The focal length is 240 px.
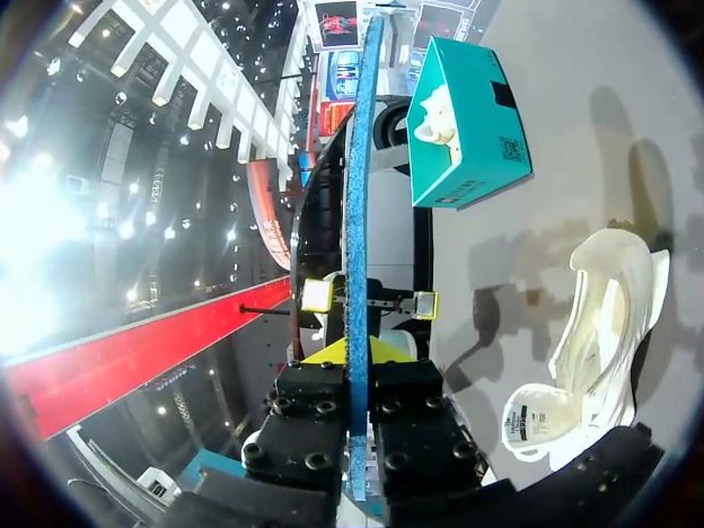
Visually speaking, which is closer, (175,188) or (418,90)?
(418,90)

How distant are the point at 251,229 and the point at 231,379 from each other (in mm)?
4531

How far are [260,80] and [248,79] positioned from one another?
53.3cm

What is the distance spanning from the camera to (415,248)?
2.665 m

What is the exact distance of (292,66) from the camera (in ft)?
18.806

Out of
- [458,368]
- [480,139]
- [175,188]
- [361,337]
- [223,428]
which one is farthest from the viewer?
[223,428]

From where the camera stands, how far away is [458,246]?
663 millimetres

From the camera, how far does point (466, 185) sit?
16.04 inches

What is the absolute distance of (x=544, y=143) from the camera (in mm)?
242

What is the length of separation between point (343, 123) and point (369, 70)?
2.940 metres

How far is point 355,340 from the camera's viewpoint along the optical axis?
81 millimetres

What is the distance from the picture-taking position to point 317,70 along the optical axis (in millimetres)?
5633

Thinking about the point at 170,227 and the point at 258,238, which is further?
the point at 258,238

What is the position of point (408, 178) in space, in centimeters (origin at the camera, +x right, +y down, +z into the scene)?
(66.8, -100.1, 263.8)

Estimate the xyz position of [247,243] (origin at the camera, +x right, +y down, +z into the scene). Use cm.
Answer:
(-304.8, -58.4, 651.1)

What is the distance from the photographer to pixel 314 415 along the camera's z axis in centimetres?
7.1

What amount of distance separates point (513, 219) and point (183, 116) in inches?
247.92

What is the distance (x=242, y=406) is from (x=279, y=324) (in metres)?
3.192

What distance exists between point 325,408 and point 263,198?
6.936 meters

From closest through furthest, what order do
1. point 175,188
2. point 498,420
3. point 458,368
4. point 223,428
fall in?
point 498,420 < point 458,368 < point 175,188 < point 223,428

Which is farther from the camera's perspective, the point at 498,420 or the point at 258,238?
the point at 258,238

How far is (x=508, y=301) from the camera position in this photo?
39.4cm

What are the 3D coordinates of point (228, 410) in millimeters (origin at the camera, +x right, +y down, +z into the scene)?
(-3736, 4447, 5533)
